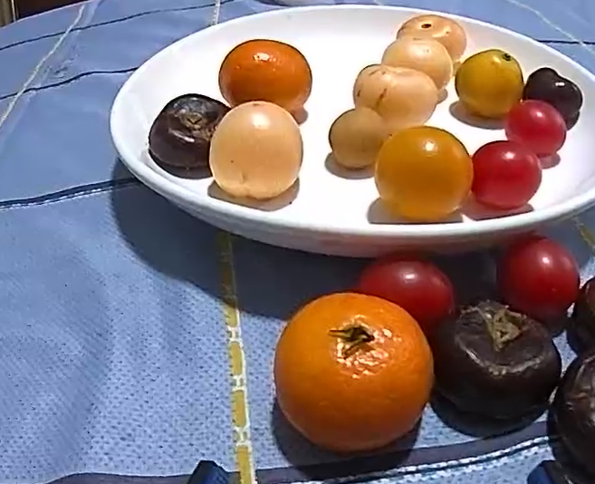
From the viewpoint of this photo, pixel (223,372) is 7.1 inches away.
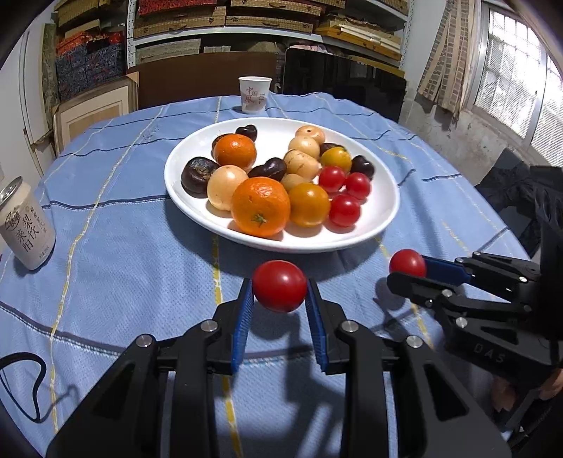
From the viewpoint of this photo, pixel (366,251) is 7.6 inches away.
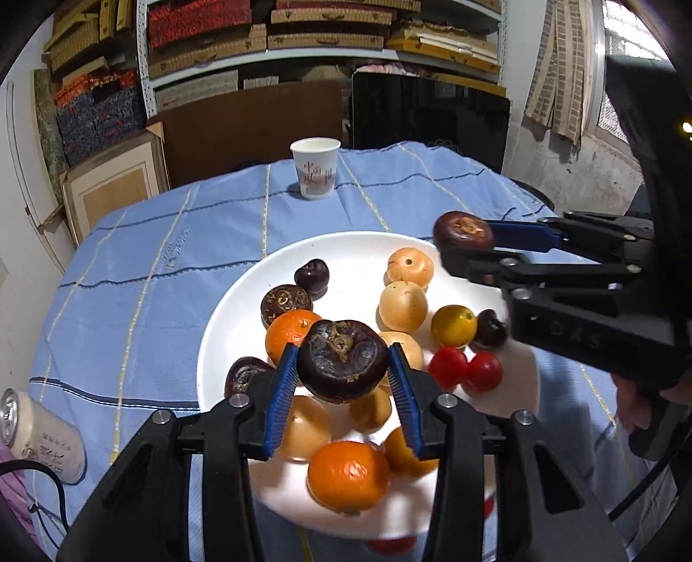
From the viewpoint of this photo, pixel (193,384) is 7.3 inches away.
